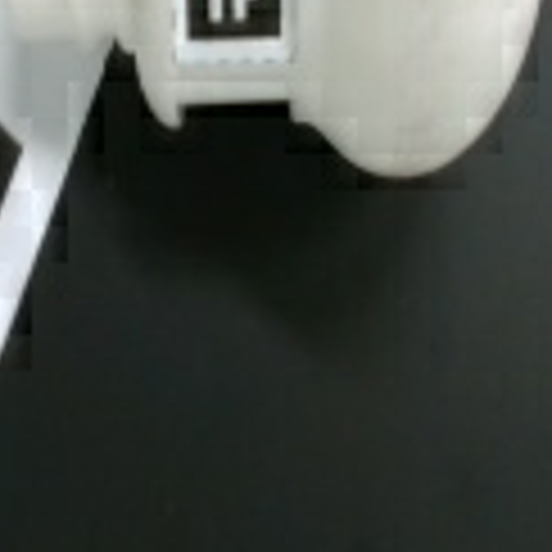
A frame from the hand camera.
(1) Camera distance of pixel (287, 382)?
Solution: Approximately 187 millimetres.
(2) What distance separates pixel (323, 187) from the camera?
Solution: Approximately 191 millimetres.
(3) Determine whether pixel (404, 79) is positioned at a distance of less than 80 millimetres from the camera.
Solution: No.
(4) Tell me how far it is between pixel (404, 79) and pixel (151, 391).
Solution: Approximately 78 millimetres.
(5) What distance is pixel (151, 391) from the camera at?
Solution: Approximately 181 millimetres.
